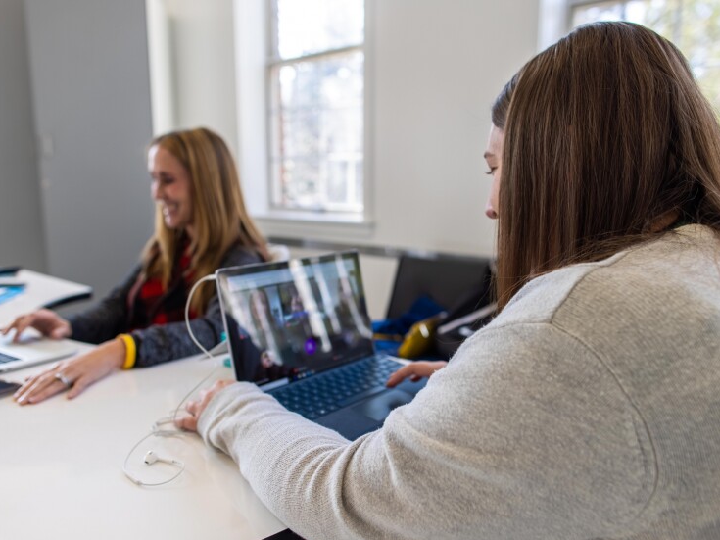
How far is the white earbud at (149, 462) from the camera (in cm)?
77.7
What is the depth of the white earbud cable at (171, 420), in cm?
86.9
